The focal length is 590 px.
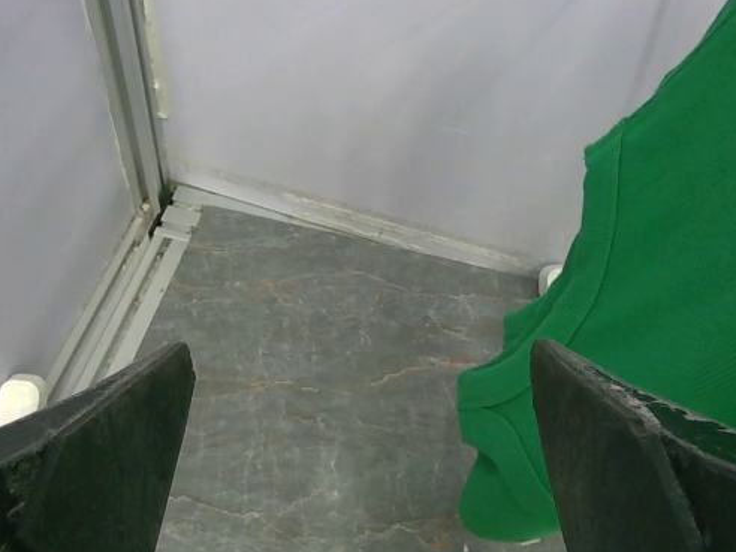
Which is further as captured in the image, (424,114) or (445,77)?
(424,114)

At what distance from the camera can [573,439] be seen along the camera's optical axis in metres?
0.117

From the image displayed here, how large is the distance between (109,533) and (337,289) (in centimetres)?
43.6

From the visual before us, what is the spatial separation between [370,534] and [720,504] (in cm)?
37.8

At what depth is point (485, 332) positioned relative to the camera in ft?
1.740

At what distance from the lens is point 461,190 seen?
529 mm

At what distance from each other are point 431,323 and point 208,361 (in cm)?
19.6

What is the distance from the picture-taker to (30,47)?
0.384 m

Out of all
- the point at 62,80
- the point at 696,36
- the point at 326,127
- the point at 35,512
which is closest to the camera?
the point at 35,512

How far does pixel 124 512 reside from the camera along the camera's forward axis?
4.19 inches

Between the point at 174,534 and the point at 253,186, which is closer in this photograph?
the point at 174,534

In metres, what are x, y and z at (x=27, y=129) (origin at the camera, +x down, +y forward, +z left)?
(-0.101, 0.399, 0.234)

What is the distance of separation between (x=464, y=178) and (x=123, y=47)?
0.302 m

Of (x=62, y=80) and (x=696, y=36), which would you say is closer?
(x=696, y=36)

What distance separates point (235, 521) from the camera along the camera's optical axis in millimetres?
404

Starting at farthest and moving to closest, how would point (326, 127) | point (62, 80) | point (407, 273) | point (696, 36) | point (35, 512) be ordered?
point (407, 273) > point (326, 127) > point (62, 80) > point (696, 36) > point (35, 512)

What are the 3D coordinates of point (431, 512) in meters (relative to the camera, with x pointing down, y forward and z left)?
(0.174, 0.426, -0.047)

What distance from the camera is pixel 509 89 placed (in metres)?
0.442

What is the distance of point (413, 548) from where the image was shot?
410mm

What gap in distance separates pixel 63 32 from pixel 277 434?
13.12 inches

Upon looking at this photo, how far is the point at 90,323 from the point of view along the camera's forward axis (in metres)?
0.515

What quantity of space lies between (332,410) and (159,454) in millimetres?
348

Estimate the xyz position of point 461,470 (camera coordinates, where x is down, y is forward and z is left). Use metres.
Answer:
(0.150, 0.449, -0.072)
